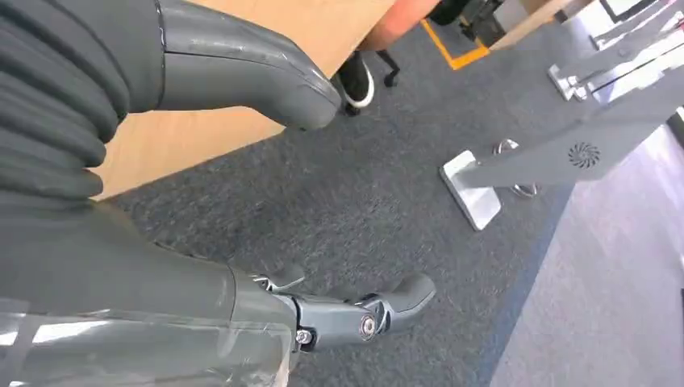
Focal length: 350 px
Operator: what is distance of pixel (260, 199) to the camera
A rough figure will do.
Robot: 1.0 m.
Operator: Please compute the straight-line distance between pixel (260, 199) and pixel (471, 210). A rough figure will do.
Robot: 0.9 m.
Operator: Which is at less depth: pixel (460, 167) or pixel (335, 221)?
Robot: Pixel (335, 221).
Operator: Need depth of pixel (636, 275) from the camera. A rough figure will do.
Robot: 2.3 m.
